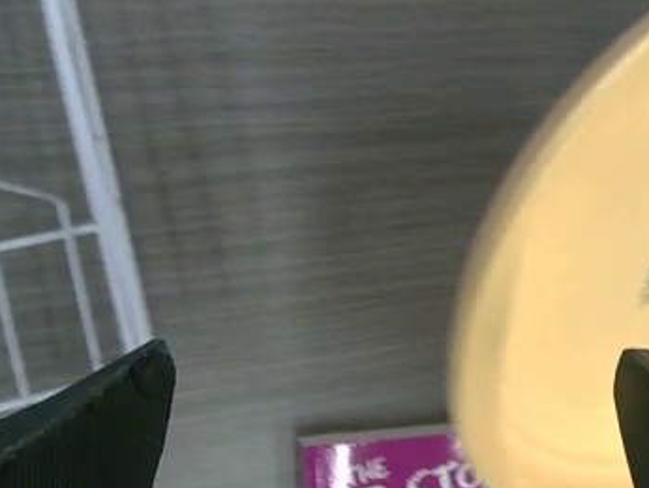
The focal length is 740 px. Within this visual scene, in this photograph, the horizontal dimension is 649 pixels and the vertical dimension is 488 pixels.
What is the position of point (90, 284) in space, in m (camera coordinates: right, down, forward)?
(-0.100, 0.018, 0.333)

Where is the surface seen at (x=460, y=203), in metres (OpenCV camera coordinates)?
(0.067, -0.020, 0.360)

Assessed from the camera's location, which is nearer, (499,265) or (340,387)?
(499,265)

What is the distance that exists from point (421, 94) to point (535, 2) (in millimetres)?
82

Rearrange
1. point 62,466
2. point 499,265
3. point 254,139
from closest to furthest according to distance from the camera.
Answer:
point 62,466 → point 499,265 → point 254,139

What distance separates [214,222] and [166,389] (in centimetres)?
19.9

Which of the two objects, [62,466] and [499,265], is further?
[499,265]

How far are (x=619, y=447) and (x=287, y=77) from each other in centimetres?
22.2

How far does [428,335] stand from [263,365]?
7.9 cm

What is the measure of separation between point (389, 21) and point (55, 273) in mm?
193

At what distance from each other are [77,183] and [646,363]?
0.27m

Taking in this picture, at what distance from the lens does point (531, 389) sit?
20.8 cm

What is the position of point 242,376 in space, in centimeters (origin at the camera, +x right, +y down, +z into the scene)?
(-3.6, 6.0, 33.8)

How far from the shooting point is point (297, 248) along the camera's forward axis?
0.35m

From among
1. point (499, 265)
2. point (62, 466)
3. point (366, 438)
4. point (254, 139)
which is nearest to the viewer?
point (62, 466)

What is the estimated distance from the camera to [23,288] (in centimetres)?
32.9

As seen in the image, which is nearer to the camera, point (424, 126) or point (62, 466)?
point (62, 466)

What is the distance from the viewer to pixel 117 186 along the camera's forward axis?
0.34 metres

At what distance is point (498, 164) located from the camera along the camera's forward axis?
365mm

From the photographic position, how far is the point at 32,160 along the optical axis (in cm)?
33.4

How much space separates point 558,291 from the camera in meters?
0.20

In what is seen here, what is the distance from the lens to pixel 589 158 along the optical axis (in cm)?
17.5

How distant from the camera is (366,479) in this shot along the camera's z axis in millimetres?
317
